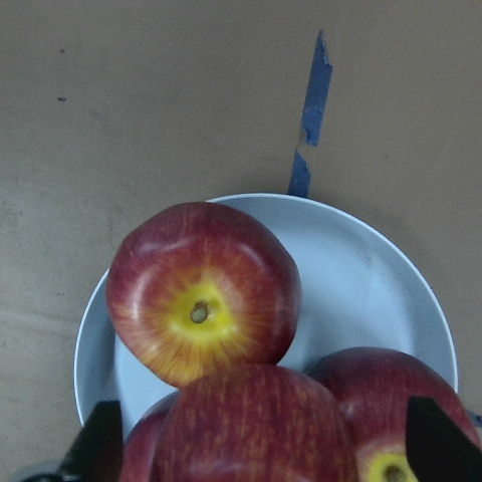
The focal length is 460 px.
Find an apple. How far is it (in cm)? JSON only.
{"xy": [203, 283], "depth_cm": 17.0}
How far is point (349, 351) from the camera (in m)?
0.20
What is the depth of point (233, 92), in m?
0.23
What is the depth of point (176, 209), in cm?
18.6
